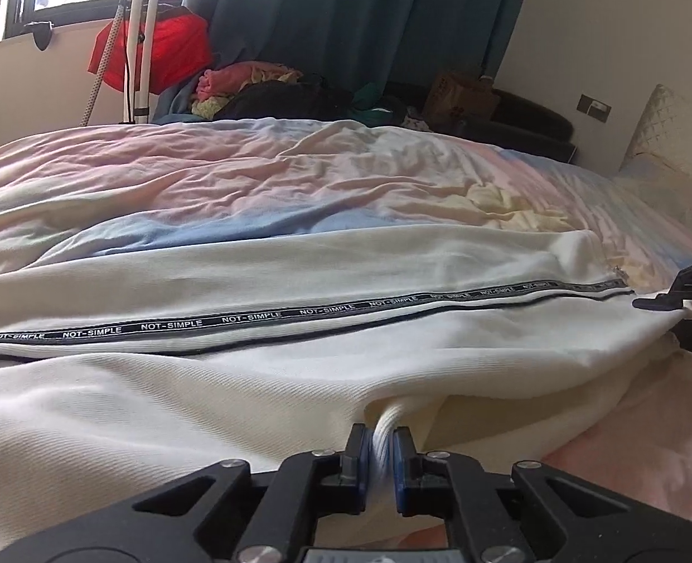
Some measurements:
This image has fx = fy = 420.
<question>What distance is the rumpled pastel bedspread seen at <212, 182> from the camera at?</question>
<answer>around 0.506 meters</answer>
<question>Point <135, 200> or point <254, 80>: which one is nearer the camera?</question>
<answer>point <135, 200></answer>
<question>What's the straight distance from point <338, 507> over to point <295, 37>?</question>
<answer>around 1.868 meters</answer>
